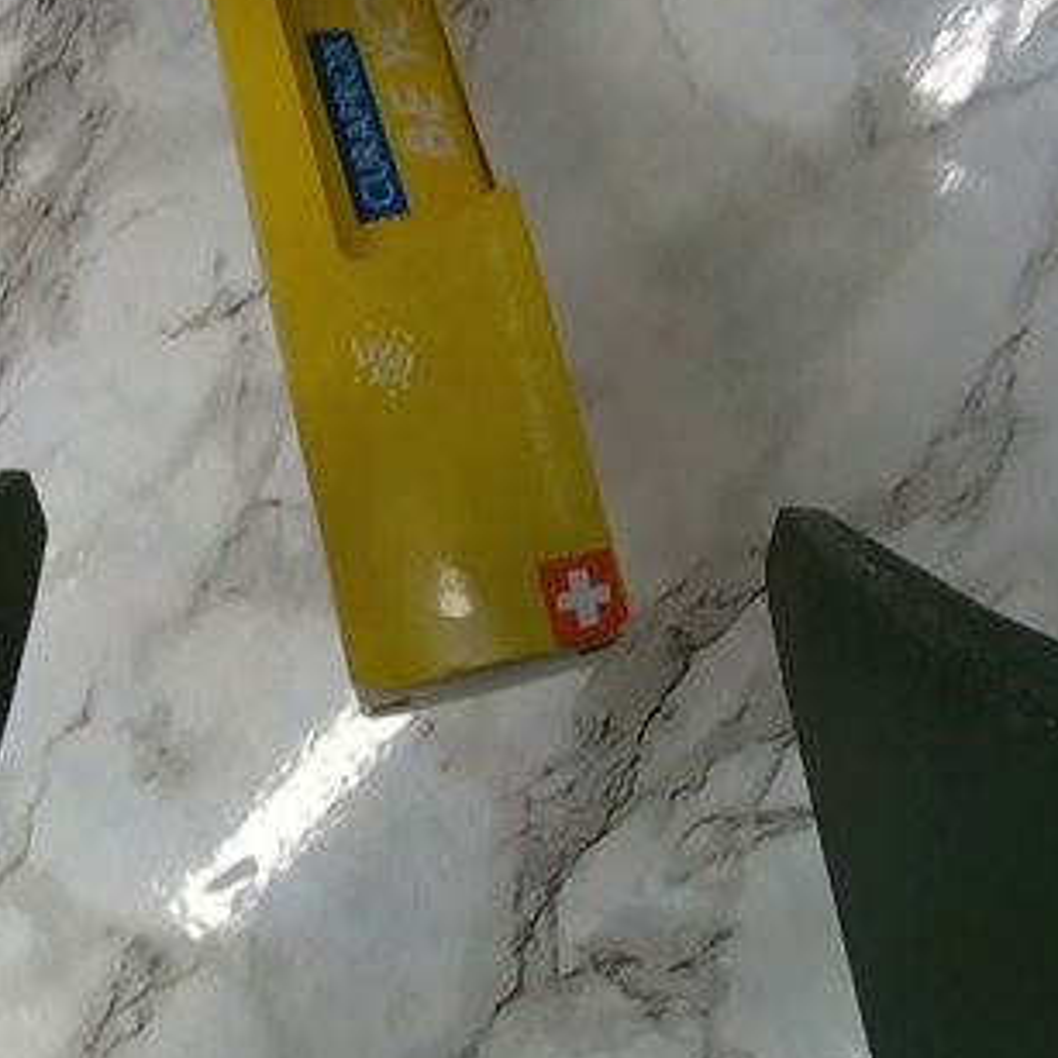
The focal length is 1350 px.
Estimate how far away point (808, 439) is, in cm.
22.9
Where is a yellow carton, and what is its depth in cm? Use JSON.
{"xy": [432, 401], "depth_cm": 16.9}
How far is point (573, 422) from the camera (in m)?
0.170
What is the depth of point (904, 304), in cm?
22.5
